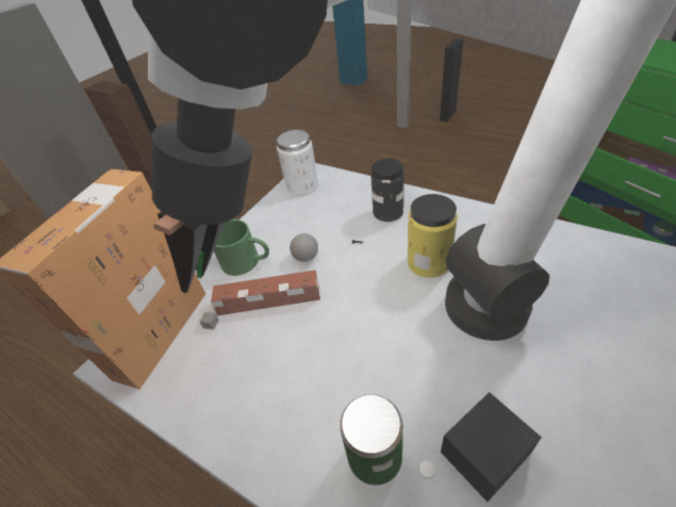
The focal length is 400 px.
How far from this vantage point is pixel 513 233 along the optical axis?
0.537 meters

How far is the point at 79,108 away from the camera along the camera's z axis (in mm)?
2034

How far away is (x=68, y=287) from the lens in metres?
0.503

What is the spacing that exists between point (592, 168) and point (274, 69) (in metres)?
1.986

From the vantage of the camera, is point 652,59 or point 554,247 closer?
point 554,247

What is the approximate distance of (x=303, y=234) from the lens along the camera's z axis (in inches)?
31.16

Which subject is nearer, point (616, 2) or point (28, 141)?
point (616, 2)

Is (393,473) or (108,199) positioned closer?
(393,473)

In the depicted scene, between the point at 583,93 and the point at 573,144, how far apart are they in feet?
0.182

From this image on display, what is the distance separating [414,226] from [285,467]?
16.39 inches

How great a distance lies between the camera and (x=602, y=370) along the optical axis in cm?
59.1

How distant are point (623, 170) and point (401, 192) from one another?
140.0cm

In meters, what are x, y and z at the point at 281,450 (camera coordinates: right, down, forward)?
(-0.079, 0.276, 0.559)

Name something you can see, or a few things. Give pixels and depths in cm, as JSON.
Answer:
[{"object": "ball", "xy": [303, 247], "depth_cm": 77.7}, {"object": "box", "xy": [489, 445], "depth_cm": 47.9}, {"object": "jar", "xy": [297, 162], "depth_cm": 91.3}]

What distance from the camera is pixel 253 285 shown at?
72.7 cm

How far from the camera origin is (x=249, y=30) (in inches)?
8.78

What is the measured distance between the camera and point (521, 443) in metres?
0.477

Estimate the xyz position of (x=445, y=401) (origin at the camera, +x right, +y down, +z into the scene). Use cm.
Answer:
(15.8, 21.6, 58.3)
